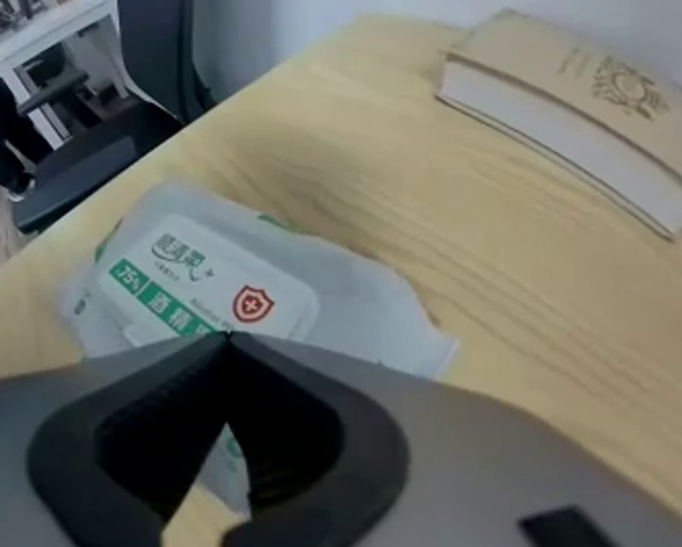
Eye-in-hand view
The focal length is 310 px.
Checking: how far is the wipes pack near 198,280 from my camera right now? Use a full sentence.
From the lens, the wipes pack near 198,280 is about 13.8 cm away.
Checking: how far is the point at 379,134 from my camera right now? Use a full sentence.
From the lens, the point at 379,134 is about 24.3 cm away.
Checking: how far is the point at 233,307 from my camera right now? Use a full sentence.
From the lens, the point at 233,307 is about 13.4 cm away.
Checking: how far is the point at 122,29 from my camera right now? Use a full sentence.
From the lens, the point at 122,29 is about 52.2 cm away.
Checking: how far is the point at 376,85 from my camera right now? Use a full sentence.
From the lens, the point at 376,85 is about 27.5 cm away.
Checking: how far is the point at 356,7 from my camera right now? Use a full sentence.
From the lens, the point at 356,7 is about 37.2 cm away.
